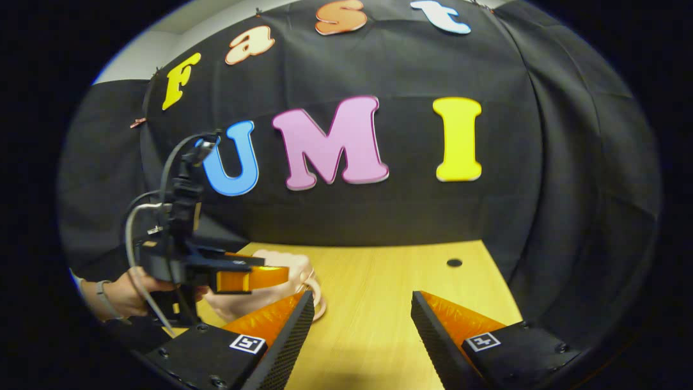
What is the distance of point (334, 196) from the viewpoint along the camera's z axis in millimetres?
705

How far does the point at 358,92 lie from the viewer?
55.4 centimetres

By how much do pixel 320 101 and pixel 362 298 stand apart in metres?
0.697

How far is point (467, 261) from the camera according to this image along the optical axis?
595 millimetres

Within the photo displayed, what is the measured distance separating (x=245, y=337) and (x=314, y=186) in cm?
64.9

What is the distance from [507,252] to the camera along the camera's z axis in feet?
2.173

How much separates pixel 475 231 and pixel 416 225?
0.830 ft

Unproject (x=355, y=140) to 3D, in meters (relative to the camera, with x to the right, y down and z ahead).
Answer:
(0.026, -0.191, 0.615)

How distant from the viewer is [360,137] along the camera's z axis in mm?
608

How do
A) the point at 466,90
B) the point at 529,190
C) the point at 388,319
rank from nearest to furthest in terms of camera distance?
the point at 388,319
the point at 466,90
the point at 529,190

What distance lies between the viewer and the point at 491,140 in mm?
529

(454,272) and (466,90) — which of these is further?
(454,272)

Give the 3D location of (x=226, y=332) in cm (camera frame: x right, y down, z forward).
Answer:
(-5.9, 7.2, 6.2)

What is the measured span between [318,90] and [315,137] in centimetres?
18.0

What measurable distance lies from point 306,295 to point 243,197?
2.482 feet

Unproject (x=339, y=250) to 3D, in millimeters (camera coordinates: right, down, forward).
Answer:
(-29, 263, 818)

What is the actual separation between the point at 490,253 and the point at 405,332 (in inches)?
22.77

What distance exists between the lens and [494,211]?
61.5cm

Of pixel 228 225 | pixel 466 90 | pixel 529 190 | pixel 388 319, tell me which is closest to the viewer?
pixel 388 319

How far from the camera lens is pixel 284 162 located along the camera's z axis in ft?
2.222

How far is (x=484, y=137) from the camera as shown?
1.746ft

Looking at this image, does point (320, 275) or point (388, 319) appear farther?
point (320, 275)
